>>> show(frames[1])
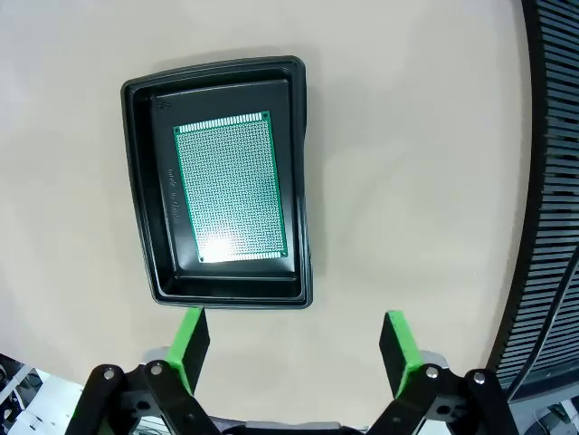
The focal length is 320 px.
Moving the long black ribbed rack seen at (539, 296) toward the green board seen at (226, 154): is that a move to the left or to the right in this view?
Left.

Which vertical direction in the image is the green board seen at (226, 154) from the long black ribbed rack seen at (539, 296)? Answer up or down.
Up.

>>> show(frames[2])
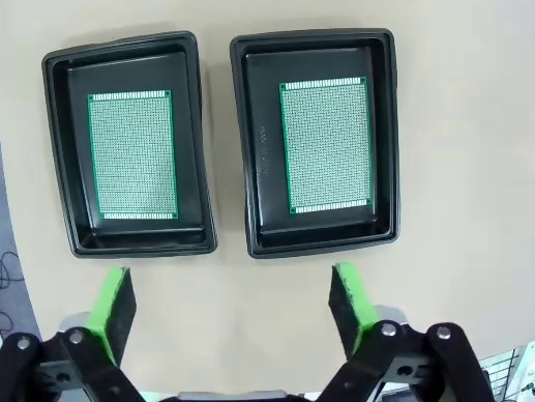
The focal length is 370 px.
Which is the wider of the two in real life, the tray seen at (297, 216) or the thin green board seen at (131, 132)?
The tray.

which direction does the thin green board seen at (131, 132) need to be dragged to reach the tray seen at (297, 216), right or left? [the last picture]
Right.

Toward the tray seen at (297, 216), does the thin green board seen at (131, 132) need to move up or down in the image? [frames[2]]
Down.

